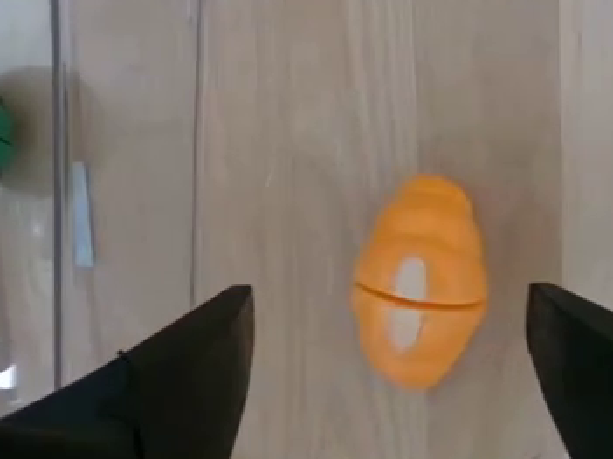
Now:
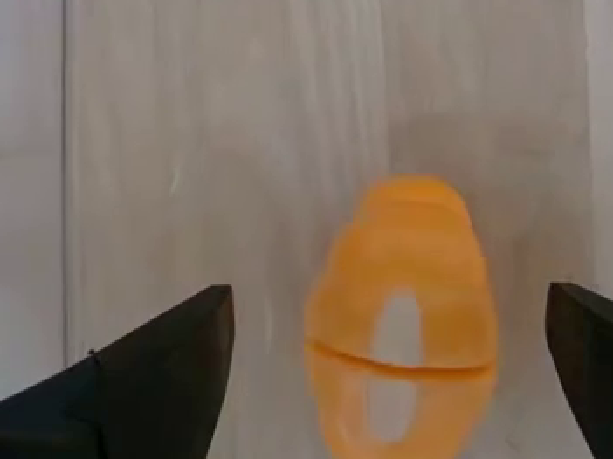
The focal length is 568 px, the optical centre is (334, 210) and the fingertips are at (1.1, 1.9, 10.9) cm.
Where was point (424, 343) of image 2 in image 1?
[428, 286]
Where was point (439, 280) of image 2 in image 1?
[444, 245]
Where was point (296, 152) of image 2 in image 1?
[353, 159]
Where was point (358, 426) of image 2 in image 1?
[385, 340]
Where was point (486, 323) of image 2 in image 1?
[476, 276]
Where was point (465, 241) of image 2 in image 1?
[465, 221]
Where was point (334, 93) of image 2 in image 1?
[380, 118]
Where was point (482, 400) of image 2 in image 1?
[472, 327]
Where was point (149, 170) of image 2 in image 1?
[251, 169]
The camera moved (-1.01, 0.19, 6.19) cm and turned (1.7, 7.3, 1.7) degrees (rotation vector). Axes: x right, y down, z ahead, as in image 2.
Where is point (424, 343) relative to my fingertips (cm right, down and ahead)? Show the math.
Same point in image 1: (428, 286)
Lens distortion: small
Corrected for the turn = (428, 286) rotated by (-1.7, -7.3, -1.7) degrees = (357, 300)
Parallax in x = 357 - 424 = -67 px
Pixels from centre = 357 - 334 = 23 px
Depth = (focal length * move right - pixels from centre * move ahead) / parallax = (568 * (-1.01) - 23 * 6.19) / (-67) = (-573.68 - 142.37) / (-67) = -716.05 / (-67) = 10.7 cm
Right of the camera = (x - centre x) * depth / focal length = (424 - 334) * 10.7 / 568 = 1.7 cm
Down from the camera = (y - centre y) * depth / focal length = (343 - 210) * 10.7 / 568 = 2.5 cm
Offset = (right, down, depth) - fingertips = (1.7, 2.5, 10.7) - (1.1, 1.9, 10.9) = (0.6, 0.6, -0.2) cm
Between the fingers? yes
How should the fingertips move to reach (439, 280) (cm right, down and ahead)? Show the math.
Same point in image 1: (444, 245)
Lens distortion: small
Corrected for the turn = (444, 245) rotated by (-1.7, -7.3, -1.7) degrees = (372, 259)
Parallax in x = 372 - 439 = -67 px
Pixels from centre = 372 - 334 = 38 px
Depth = (focal length * move right - pixels from centre * move ahead) / parallax = (568 * (-1.01) - 38 * 6.19) / (-67) = (-573.68 - 235.22) / (-67) = -808.9 / (-67) = 12.1 cm
Right of the camera = (x - centre x) * depth / focal length = (439 - 334) * 12.1 / 568 = 2.2 cm
Down from the camera = (y - centre y) * depth / focal length = (280 - 210) * 12.1 / 568 = 1.5 cm
Offset = (right, down, depth) - fingertips = (2.2, 1.5, 12.1) - (1.1, 1.9, 10.9) = (1.1, -0.4, 1.2) cm
Between the fingers? maybe
